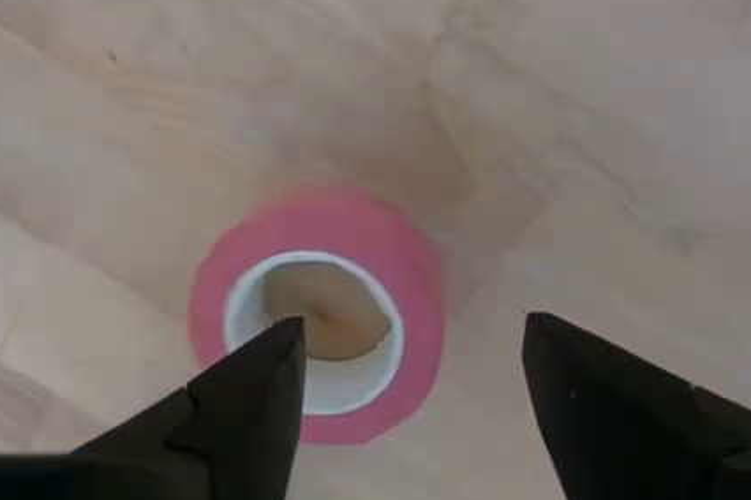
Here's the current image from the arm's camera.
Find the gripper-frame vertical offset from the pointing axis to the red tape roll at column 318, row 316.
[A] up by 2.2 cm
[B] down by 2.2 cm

B

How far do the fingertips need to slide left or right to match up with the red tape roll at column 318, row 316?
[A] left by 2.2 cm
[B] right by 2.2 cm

A

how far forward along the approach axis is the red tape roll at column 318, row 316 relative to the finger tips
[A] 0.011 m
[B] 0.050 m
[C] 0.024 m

B

